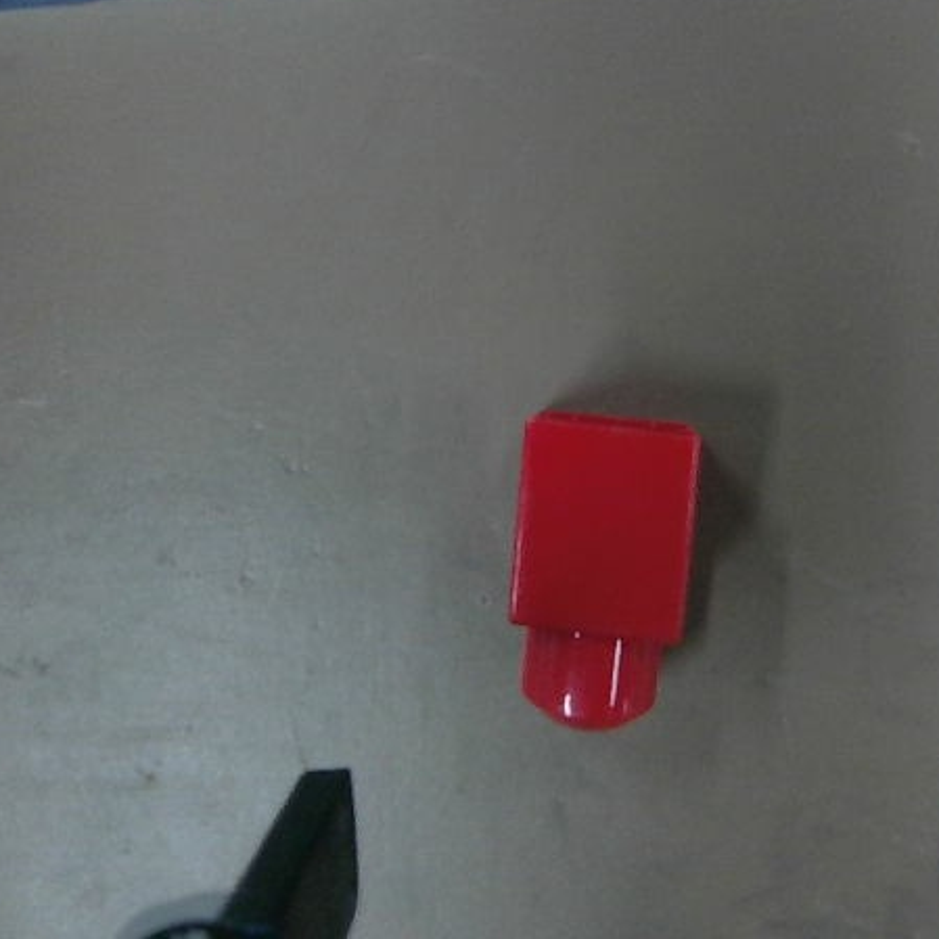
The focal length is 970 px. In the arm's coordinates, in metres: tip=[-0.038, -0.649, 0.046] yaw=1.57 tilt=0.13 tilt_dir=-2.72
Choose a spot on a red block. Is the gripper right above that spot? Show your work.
Red block: pixel (607, 494)
Where the gripper would land: (641, 712)
Offset right in the image ~ -0.006 m
Offset up in the image ~ 0.048 m
Image right, in the arm's axes = (cos(yaw), sin(yaw)) = (cos(1.57), sin(1.57)) = (0.001, 1.000)
Image up, in the arm's axes = (-sin(yaw), cos(yaw)) = (-1.000, 0.001)
Move = offset right * image right + offset up * image up = -0.006 * (0.001, 1.000) + 0.048 * (-1.000, 0.001) = (-0.048, -0.006) m
Target = tip + move = (-0.038, -0.649) + (-0.048, -0.006) = (-0.086, -0.655) m
Length of the move = sqrt((-0.048)**2 + (-0.006)**2) = 0.048 m
Lined up (within 0.02 m)? 0.048 >= 0.02, so no
